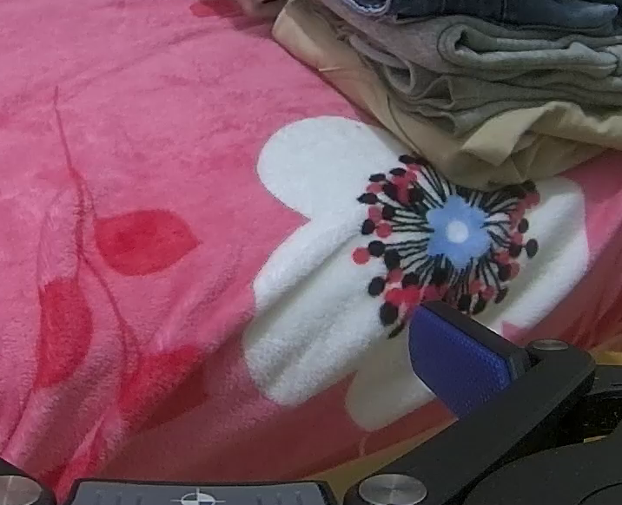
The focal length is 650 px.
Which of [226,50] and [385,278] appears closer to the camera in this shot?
[385,278]

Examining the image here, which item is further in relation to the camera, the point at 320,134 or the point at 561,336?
the point at 561,336

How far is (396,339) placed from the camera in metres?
0.330

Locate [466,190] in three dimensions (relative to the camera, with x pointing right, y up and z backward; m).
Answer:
(0.091, 0.034, -0.368)

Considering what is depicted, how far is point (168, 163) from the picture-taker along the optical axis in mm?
342

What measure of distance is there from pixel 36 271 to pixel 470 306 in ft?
0.742

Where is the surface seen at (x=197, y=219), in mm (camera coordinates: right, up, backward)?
(-55, 16, -312)

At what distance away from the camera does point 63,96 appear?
384 millimetres

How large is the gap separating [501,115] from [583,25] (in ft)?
0.295

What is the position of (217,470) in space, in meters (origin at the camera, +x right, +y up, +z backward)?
(-0.041, -0.106, -0.299)

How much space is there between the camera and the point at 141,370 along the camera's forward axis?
25.9 cm

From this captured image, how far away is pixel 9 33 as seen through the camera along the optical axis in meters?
0.458

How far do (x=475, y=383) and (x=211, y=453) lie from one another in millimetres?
206

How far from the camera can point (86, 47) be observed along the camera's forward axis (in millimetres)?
444

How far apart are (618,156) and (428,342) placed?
0.362m

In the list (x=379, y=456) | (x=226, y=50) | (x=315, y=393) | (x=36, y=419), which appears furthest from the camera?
(x=226, y=50)

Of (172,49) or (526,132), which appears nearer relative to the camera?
(526,132)

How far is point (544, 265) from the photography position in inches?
15.04

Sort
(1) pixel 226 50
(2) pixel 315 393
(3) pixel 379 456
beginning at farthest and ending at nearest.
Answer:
(1) pixel 226 50 > (3) pixel 379 456 > (2) pixel 315 393

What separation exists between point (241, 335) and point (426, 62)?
17.1 centimetres

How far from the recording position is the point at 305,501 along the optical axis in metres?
0.067

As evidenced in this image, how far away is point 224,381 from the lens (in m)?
0.285

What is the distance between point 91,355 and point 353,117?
233 mm
